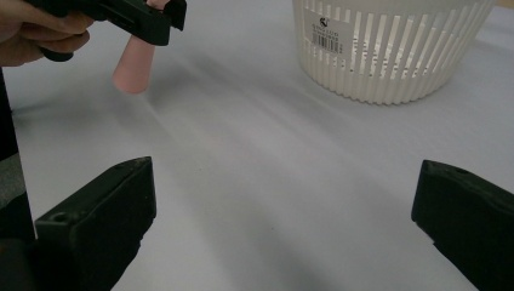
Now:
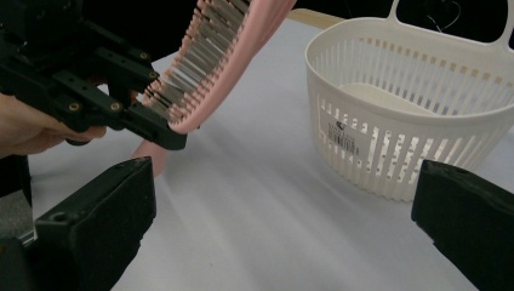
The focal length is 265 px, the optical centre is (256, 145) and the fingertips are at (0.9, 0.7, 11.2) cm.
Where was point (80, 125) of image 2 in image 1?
[59, 7]
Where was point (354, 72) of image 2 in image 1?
out of view
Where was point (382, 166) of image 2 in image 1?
[365, 62]
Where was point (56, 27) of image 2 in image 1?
out of view
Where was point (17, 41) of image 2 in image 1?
out of view
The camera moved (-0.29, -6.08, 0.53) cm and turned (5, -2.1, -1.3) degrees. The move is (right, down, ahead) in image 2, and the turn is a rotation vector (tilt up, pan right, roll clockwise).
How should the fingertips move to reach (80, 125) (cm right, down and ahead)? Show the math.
In image 1: (59, 7)
Lens distortion: small
Corrected for the turn = (59, 7) rotated by (-5, 2.1, 1.3) degrees = (84, 34)
Shift in y = 34 − 125 = -91 px
Pixels from centre = 34 − 145 = -111 px
Depth = (focal length × move down − pixels from centre × move ahead) ÷ shift = (265 × (-6.08) − (-111) × 0.53) ÷ (-91) = (-1611.2 − (-58.83)) ÷ (-91) = -1552.37 ÷ (-91) = 17.1 cm
Right of the camera = (x − centre x) × depth ÷ focal length = (80 − 256) × 17.1 ÷ 265 = -11.4 cm
Down from the camera = (y − centre y) × depth ÷ focal length = (125 − 145) × 17.1 ÷ 265 = -1.3 cm
Offset = (right, down, depth) − fingertips = (-11.4, -1.3, 17.1) − (0.9, 0.7, 11.2) = (-12.3, -2.0, 5.9) cm
Would closing now pinch that exact spot? no
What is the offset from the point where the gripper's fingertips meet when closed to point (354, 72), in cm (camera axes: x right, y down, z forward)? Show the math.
In image 1: out of view, so can't triangulate
Depth by eye ≈ 29.0 cm
Right of the camera = (x − centre x) × depth ÷ focal length = (354 − 256) × 29.0 ÷ 265 = 10.7 cm
Down from the camera = (y − centre y) × depth ÷ focal length = (72 − 145) × 29.0 ÷ 265 = -8.0 cm
Offset = (right, down, depth) − fingertips = (10.7, -8.0, 29.0) − (0.9, 0.7, 11.2) = (9.8, -8.7, 17.8) cm
Would closing now pinch that exact spot? no
